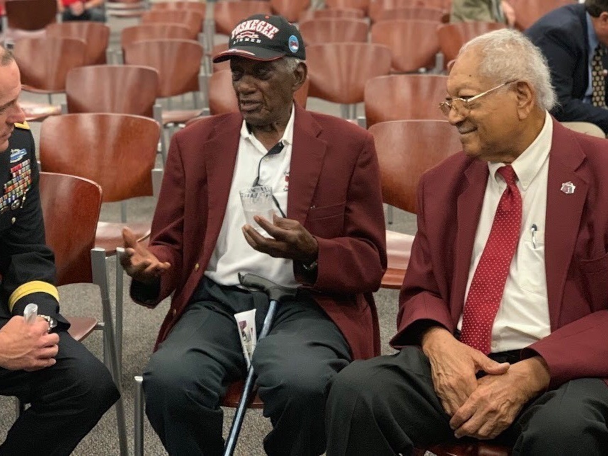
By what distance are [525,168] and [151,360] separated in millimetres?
1019

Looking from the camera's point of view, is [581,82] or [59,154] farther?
[581,82]

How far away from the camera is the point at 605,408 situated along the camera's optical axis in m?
2.06

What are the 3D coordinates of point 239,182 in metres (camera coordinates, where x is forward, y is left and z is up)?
(2.68, 0.18, 0.12)

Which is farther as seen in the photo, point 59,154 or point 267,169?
point 59,154

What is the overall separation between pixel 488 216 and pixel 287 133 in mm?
640

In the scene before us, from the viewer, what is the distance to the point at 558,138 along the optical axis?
7.57 ft

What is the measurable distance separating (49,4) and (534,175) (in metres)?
7.48

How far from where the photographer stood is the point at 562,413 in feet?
6.56

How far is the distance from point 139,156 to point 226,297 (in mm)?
1256

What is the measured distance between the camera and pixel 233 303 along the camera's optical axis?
2635 millimetres

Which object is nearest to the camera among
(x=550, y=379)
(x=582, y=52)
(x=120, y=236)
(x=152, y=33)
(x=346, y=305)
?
(x=550, y=379)

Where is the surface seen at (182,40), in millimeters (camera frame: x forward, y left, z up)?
(6287, 785, 1214)

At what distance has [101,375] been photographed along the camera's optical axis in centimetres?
246

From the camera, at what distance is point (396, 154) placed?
3490 millimetres

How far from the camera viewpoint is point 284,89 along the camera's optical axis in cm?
264

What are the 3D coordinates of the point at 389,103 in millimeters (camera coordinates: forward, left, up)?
(4417, -386, 564)

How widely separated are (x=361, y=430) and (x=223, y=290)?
687mm

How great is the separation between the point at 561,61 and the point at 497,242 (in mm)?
2358

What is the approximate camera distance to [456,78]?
2.31m

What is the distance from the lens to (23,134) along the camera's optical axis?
266 cm

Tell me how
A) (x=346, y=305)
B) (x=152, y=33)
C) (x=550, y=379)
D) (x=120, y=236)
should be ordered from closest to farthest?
(x=550, y=379)
(x=346, y=305)
(x=120, y=236)
(x=152, y=33)

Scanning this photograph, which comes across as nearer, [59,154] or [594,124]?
[59,154]
